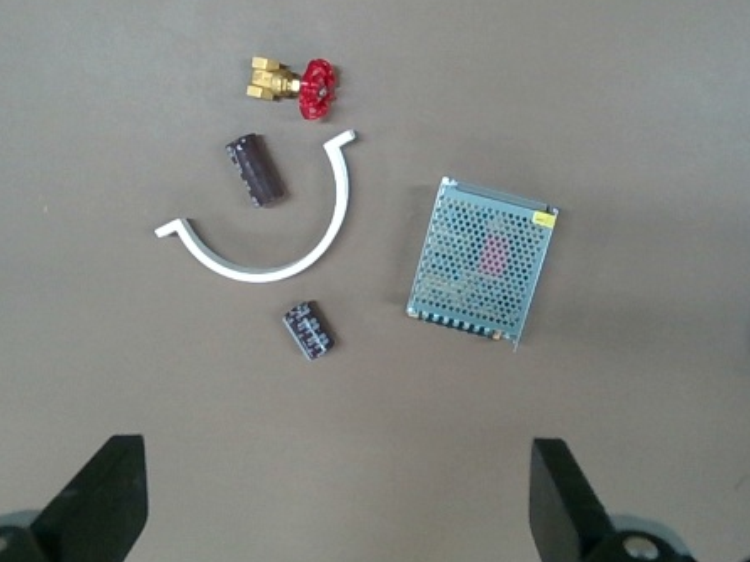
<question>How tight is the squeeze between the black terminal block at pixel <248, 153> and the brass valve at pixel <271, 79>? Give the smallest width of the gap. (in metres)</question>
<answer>0.030</answer>
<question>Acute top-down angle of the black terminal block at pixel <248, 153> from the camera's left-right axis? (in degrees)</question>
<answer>64</answer>
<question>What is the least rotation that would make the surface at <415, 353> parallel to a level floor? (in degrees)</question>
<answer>0</answer>
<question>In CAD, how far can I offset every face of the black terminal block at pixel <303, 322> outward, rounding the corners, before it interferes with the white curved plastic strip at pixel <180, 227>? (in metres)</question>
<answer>0.027</answer>
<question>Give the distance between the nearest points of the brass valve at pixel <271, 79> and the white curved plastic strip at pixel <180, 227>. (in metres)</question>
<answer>0.019</answer>
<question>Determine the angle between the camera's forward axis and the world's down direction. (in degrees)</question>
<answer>14</answer>
